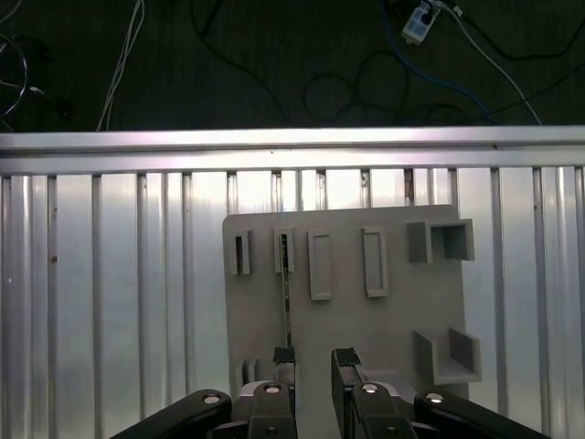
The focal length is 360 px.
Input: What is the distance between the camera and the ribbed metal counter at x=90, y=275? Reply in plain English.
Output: From the look of it, the ribbed metal counter at x=90, y=275 is 0.316 meters from the camera.
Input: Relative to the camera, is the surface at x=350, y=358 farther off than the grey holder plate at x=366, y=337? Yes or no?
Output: no
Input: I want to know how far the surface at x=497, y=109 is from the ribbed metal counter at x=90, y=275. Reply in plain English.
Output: From the surface at x=497, y=109 to the ribbed metal counter at x=90, y=275 it is 1.287 meters.
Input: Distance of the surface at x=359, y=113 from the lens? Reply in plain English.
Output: The depth of the surface at x=359, y=113 is 1.163 meters.
